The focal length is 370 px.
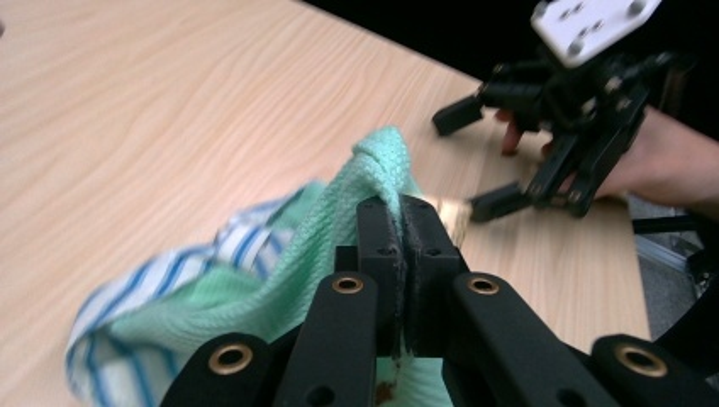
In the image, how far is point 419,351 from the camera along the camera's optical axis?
0.081 m

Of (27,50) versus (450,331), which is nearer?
(450,331)

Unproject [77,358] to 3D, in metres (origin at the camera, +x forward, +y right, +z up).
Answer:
(0.150, -0.116, -0.064)

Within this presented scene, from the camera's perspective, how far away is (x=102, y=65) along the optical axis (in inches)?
10.59

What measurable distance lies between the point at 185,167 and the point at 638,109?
0.280 m

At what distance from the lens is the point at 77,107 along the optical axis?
0.782ft

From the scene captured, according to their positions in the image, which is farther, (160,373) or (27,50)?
(27,50)

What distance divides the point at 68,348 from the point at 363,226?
0.478ft

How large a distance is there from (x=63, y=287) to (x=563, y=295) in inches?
11.13

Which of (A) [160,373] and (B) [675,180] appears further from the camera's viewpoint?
(B) [675,180]

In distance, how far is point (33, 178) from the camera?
0.200m

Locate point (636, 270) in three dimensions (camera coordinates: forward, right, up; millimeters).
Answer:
(274, 210, -51)

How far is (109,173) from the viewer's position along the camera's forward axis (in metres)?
0.213

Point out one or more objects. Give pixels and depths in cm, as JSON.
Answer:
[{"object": "soft green cloth", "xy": [307, 262], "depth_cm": 13.4}]

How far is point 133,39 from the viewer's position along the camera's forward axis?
0.295 metres

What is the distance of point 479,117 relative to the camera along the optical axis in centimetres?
30.1

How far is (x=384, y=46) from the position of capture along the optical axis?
0.392 metres

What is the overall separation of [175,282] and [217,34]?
250 millimetres
